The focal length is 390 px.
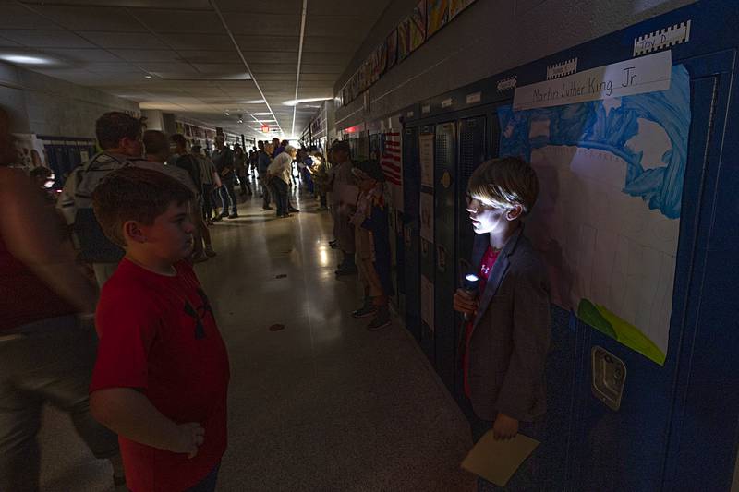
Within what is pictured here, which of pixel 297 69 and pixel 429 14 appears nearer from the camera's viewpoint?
pixel 429 14

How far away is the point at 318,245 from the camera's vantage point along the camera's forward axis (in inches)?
250

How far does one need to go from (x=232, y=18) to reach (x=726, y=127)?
4.38 m

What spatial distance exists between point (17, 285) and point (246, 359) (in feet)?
6.02

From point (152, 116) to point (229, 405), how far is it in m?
14.2

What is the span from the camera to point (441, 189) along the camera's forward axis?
2.30 metres

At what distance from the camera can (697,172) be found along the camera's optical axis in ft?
2.74

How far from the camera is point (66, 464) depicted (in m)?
2.04

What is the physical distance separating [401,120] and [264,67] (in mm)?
4647

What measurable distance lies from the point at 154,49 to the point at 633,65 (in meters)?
6.02

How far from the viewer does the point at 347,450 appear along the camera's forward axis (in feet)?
6.84

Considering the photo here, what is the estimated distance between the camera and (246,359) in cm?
302

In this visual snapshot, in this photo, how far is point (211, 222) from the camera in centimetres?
812

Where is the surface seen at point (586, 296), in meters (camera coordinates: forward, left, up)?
(1.22, -0.69, -0.16)

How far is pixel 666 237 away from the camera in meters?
0.93

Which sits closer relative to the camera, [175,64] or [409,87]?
[409,87]

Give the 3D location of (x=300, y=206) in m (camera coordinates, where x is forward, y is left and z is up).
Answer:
(10.55, 1.88, 1.09)

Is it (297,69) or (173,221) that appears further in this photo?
(297,69)

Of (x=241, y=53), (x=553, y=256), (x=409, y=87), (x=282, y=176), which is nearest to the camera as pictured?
(x=553, y=256)

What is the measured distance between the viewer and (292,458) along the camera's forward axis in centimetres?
204

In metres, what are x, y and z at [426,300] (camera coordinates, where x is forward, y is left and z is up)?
(2.86, -0.42, -0.41)

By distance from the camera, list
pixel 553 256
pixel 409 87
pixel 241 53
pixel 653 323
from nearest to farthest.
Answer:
pixel 653 323
pixel 553 256
pixel 409 87
pixel 241 53

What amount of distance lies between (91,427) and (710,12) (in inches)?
95.0
